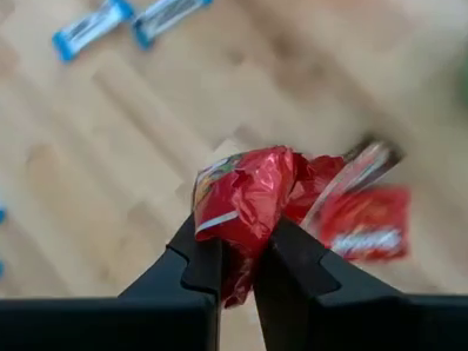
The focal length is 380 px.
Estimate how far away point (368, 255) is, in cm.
35.0
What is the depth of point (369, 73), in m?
0.36
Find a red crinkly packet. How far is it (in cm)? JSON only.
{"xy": [243, 186], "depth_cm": 8.8}
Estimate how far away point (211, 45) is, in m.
0.39
